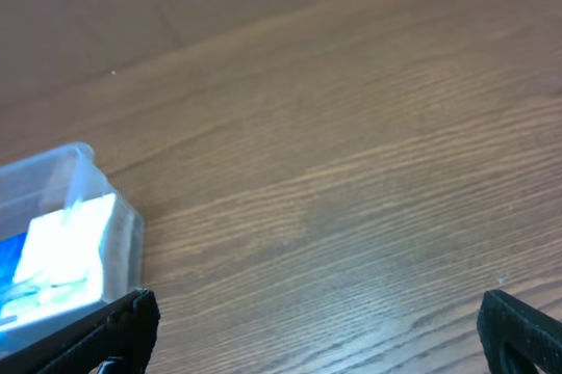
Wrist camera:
What side-to-side motion aligns the claw with the container at 62,224, in centimetres?

Looks like 22.5 cm to the left.

Report the distance the container at 62,224 lies ahead of the fingertips along the gripper's heading. Answer in centimetres.

Close to 18.4 cm.

